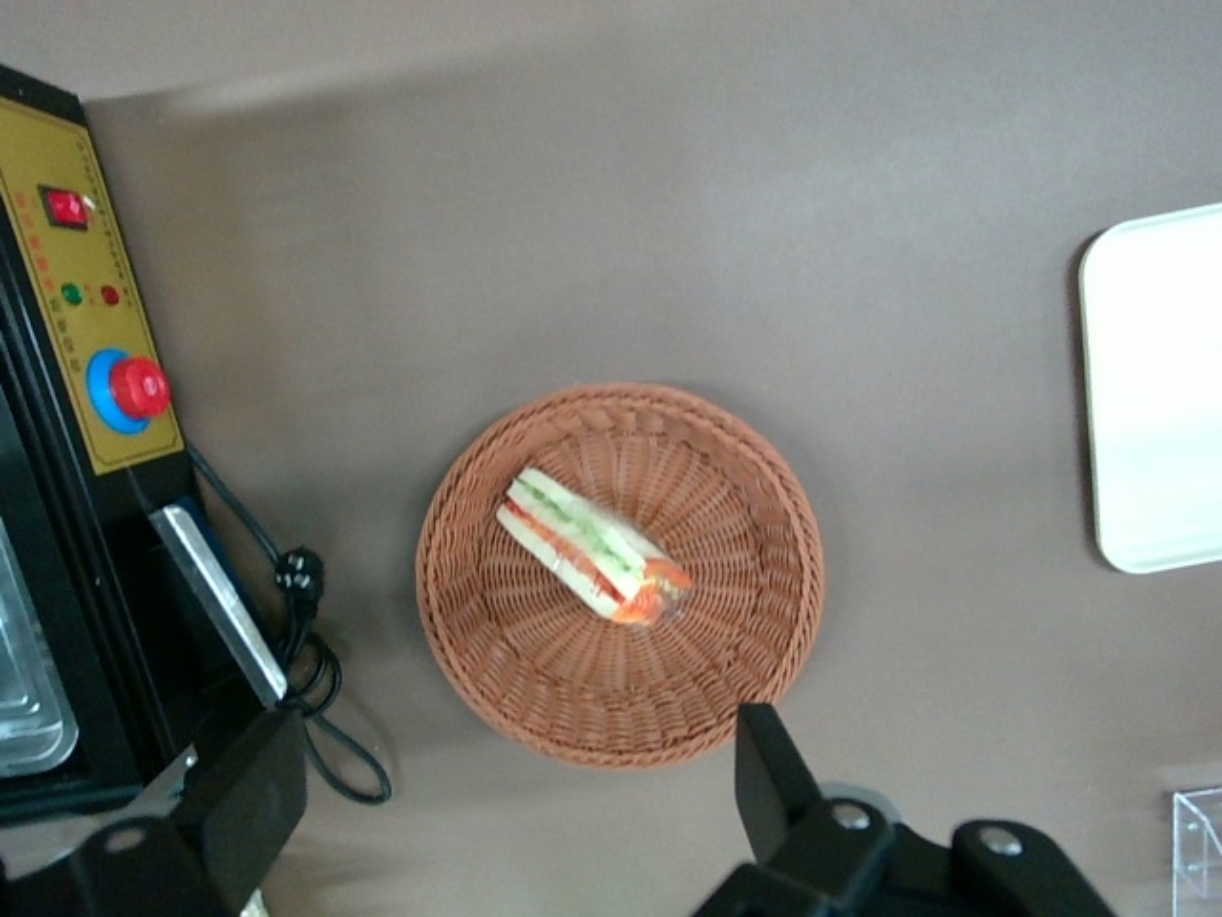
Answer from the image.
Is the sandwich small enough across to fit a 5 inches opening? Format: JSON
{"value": true}
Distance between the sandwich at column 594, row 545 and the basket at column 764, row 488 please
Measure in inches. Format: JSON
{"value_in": 5.3}
